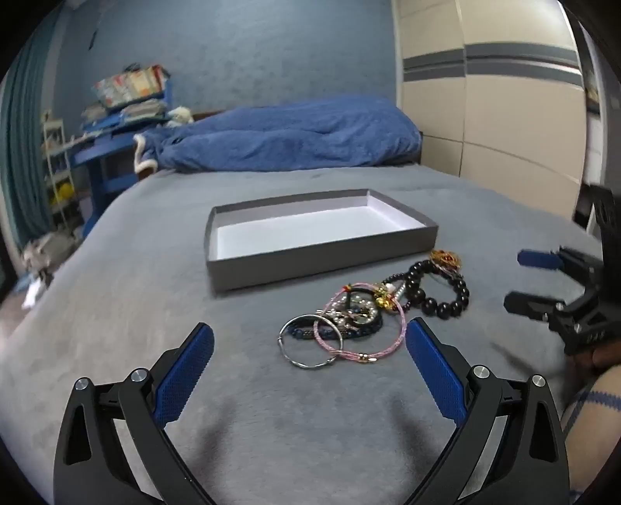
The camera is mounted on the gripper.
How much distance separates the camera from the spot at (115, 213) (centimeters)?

Depth: 42.0 cm.

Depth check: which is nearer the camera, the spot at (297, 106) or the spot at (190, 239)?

I'd say the spot at (190, 239).

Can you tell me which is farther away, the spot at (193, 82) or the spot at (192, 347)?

I'd go with the spot at (193, 82).

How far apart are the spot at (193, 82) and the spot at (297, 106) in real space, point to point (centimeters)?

The distance is about 93.5 cm.

